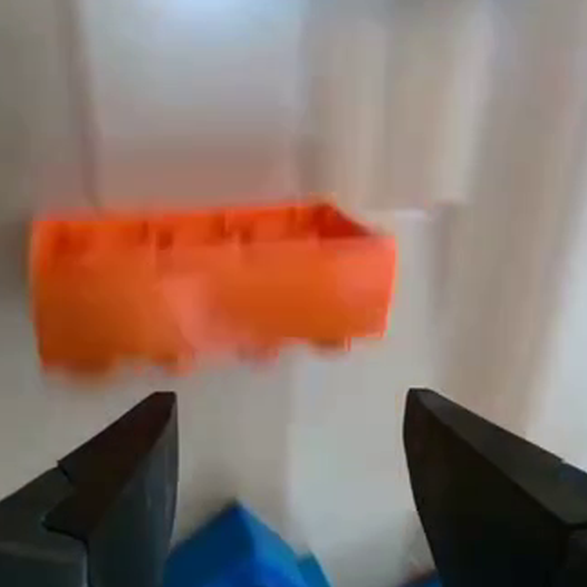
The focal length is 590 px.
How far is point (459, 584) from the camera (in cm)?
8.4
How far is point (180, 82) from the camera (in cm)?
11.3
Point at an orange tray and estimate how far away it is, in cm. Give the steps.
Pixel: (167, 288)
Edges: (32, 299), (391, 276)
Span in pixels = √((391 − 32)² + (299 − 276)²) = 360 px
Actual span ≈ 6.5 cm
Depth = focal length × actual span ÷ span in pixels = 590 × 6.5 ÷ 360 = 10.7 cm
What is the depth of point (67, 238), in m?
0.11
